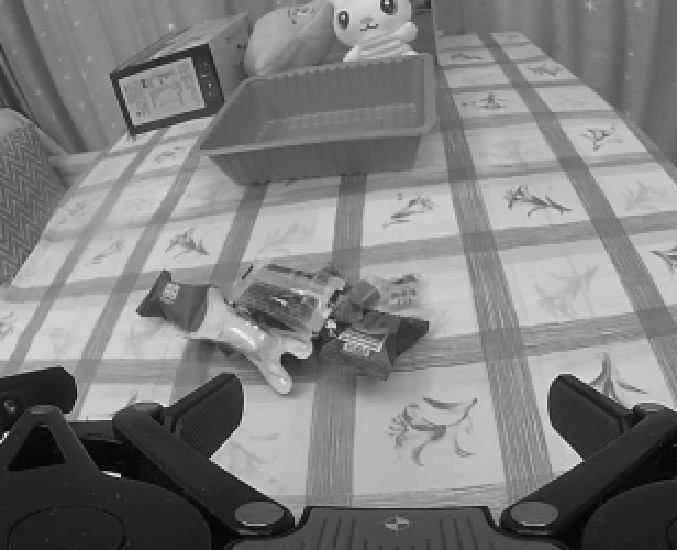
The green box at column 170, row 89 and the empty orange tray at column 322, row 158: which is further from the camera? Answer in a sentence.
The green box is more distant.
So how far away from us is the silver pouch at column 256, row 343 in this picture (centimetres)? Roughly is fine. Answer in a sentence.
The silver pouch at column 256, row 343 sits about 34 centimetres away.
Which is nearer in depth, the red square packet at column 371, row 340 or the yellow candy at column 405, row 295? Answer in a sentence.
The closer one is the red square packet.
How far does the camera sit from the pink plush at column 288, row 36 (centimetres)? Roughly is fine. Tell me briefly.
Depth: 73 centimetres.
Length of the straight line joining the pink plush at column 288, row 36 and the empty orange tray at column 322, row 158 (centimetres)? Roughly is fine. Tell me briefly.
Roughly 37 centimetres in a straight line.
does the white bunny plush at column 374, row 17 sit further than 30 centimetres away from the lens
Yes.
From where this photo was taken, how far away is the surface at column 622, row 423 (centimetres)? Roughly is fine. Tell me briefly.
Depth: 8 centimetres.
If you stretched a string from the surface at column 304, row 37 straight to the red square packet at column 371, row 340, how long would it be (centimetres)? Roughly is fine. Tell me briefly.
~63 centimetres
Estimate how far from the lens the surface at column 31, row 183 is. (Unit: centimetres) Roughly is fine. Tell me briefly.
Somewhere near 120 centimetres.
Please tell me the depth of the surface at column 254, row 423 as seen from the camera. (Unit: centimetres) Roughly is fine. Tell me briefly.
About 31 centimetres from the camera.
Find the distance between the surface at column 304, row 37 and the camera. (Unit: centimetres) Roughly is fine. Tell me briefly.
Close to 74 centimetres.
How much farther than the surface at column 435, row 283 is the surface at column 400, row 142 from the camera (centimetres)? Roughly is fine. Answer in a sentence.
It's 9 centimetres farther away.
